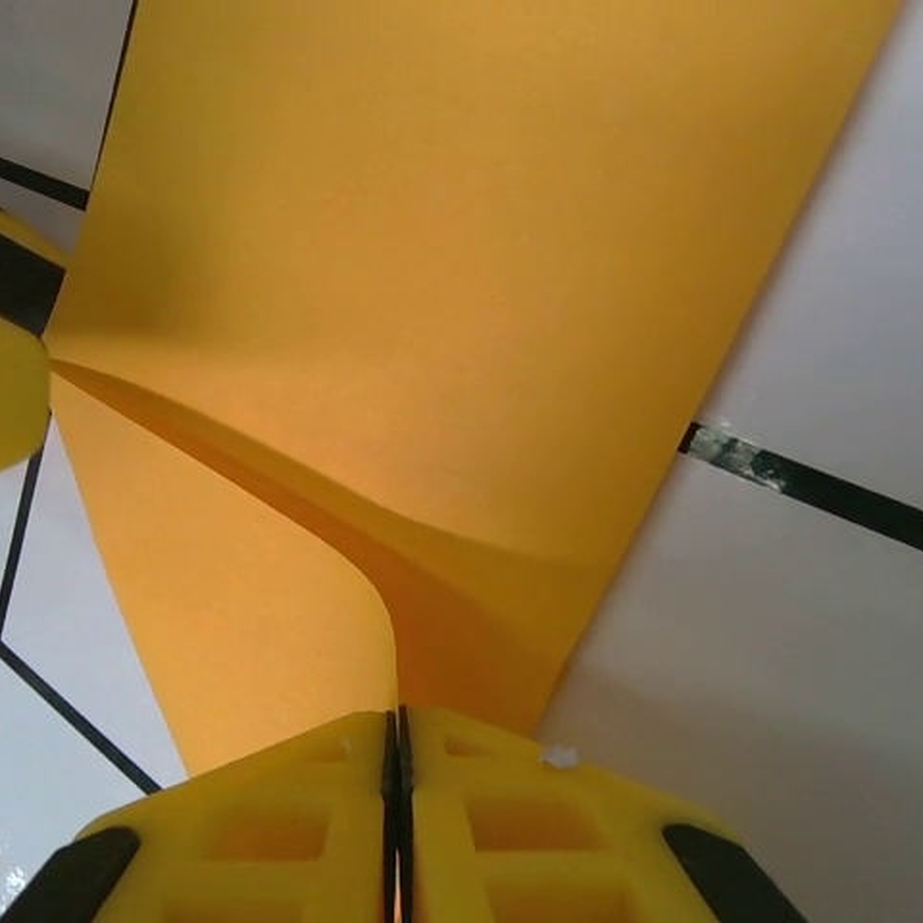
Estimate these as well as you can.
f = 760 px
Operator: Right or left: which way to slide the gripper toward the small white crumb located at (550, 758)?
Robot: Right
